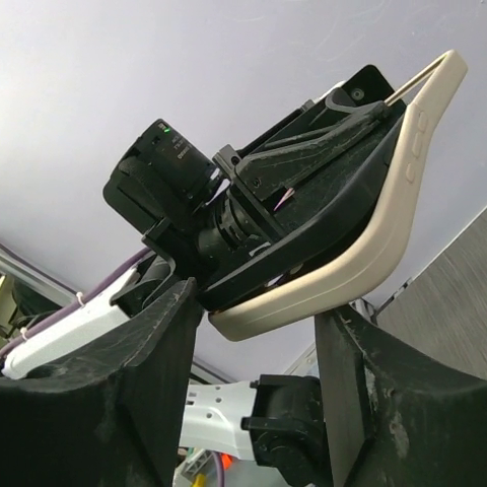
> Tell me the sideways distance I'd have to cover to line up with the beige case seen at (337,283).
Right by 0.021 meters
